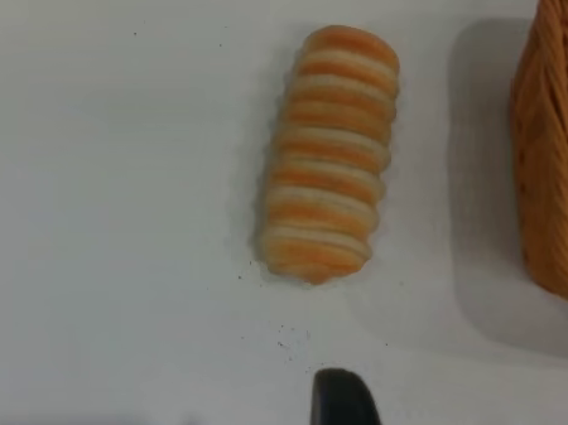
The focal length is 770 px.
**Please tell me how long the bread is. (Unit: inches)**
5.8

**The bread less wide than 6 inches? Write 1 for yes and 0 for no.**
1

